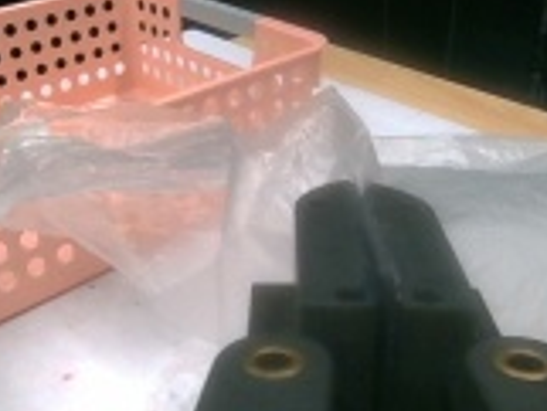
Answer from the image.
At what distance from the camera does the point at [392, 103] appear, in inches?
22.2in

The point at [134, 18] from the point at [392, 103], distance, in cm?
20.2cm

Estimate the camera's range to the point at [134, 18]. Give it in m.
0.544m

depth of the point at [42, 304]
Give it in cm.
35.4cm

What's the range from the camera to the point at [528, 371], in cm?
7.0cm

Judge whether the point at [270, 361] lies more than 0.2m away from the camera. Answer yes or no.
No

